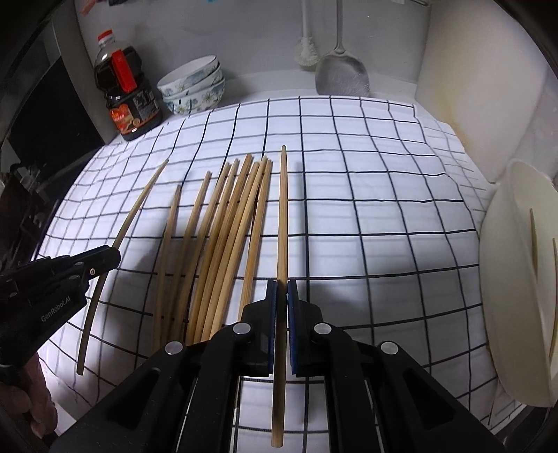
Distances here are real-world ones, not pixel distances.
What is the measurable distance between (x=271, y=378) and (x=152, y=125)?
461mm

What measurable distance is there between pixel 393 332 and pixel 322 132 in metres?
0.247

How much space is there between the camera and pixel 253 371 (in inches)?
2.49

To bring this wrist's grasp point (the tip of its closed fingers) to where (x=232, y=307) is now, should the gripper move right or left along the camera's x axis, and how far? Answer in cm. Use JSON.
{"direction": "left", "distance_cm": 3.7}

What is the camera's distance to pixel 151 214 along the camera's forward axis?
213 millimetres

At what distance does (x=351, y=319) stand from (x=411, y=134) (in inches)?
10.91

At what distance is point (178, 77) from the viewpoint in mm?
273

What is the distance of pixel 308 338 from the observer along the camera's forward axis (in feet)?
0.247

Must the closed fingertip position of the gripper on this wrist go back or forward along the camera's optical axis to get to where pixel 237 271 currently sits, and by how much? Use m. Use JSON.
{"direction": "forward", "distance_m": 0.041}

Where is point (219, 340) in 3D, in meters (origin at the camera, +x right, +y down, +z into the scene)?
(-0.022, 0.037, 0.069)

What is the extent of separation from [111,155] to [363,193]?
456 mm

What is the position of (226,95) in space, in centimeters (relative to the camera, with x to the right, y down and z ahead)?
(-11.0, -29.5, 36.4)

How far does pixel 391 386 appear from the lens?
1.83 inches

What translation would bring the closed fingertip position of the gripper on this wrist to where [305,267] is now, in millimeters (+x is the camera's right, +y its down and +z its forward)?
(19, -13, 38)

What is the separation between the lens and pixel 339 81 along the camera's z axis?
26.8 centimetres

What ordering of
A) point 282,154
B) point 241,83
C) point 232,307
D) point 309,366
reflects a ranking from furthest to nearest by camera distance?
point 241,83
point 282,154
point 232,307
point 309,366

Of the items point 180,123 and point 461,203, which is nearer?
point 461,203

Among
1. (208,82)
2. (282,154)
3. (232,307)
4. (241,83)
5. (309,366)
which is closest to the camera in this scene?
(309,366)

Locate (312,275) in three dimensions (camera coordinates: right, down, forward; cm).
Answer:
(2.5, 2.9, 16.3)

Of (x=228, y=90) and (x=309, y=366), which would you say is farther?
(x=228, y=90)

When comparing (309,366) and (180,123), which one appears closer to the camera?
(309,366)

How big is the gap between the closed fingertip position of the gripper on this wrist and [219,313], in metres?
0.054

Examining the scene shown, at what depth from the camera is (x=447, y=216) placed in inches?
6.88

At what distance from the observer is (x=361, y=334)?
0.135 metres

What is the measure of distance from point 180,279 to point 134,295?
0.181ft

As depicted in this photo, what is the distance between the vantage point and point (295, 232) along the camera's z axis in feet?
0.607

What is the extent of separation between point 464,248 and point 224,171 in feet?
0.894
